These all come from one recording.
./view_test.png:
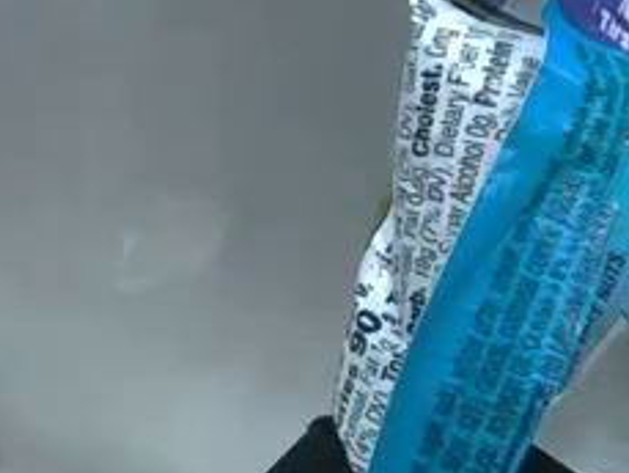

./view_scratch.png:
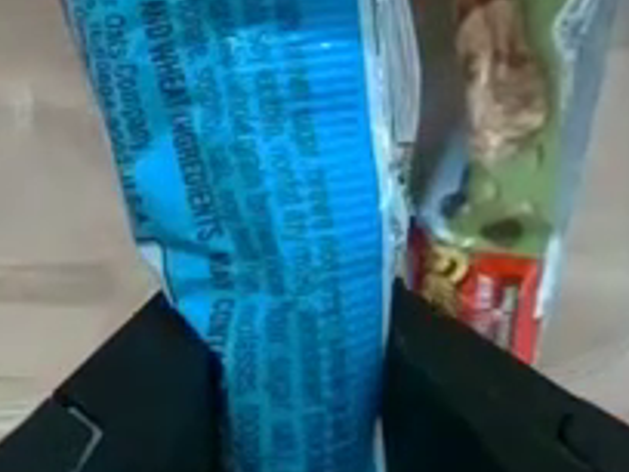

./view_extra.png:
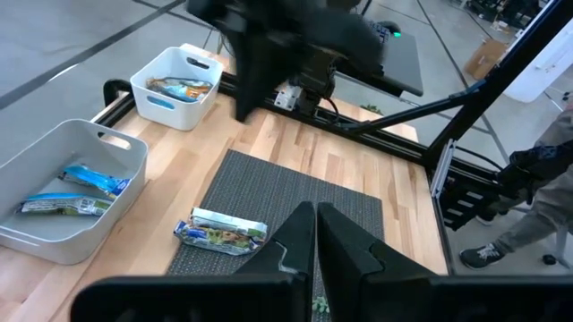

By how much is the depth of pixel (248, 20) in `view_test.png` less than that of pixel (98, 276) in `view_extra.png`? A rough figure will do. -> 21 cm
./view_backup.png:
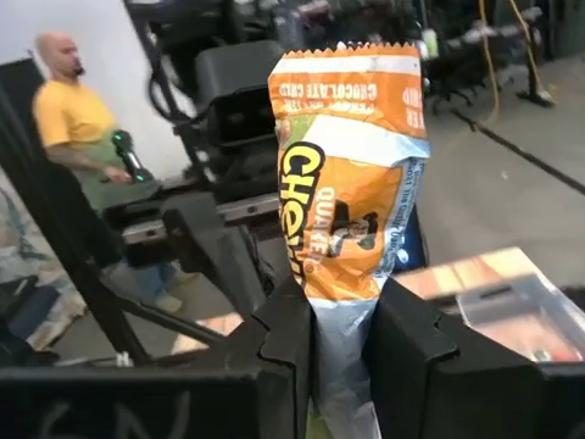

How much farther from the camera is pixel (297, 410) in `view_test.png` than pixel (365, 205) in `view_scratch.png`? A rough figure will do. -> 10 cm
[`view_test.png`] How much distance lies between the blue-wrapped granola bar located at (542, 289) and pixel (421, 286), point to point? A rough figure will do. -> Approx. 1 cm
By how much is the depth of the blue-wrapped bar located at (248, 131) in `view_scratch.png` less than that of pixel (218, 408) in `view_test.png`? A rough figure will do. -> 11 cm
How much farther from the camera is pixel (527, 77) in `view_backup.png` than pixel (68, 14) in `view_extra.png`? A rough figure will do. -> 245 cm
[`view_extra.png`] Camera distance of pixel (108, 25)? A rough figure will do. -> Approx. 237 cm
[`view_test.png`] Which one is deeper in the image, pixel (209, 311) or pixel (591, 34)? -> Pixel (209, 311)
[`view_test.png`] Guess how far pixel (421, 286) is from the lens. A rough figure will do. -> Approx. 8 cm
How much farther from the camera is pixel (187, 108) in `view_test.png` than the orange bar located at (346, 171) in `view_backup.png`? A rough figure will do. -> 11 cm
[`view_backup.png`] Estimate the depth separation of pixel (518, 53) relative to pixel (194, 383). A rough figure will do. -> Approx. 436 cm
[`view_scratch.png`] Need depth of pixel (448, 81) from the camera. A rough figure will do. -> Approx. 18 cm
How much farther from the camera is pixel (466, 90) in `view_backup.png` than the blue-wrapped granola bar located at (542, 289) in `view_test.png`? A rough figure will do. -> 463 cm
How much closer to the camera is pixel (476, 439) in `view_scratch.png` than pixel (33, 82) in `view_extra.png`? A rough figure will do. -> 166 cm
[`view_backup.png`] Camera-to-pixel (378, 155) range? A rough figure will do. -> Approx. 8 cm
